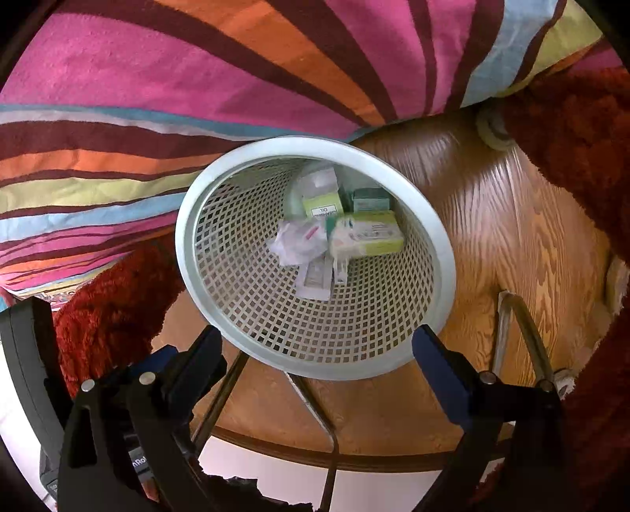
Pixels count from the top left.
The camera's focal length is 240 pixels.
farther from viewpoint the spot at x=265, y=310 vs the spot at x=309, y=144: the spot at x=265, y=310
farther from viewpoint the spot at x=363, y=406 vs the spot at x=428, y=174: the spot at x=363, y=406
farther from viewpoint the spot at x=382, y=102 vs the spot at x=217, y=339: the spot at x=382, y=102
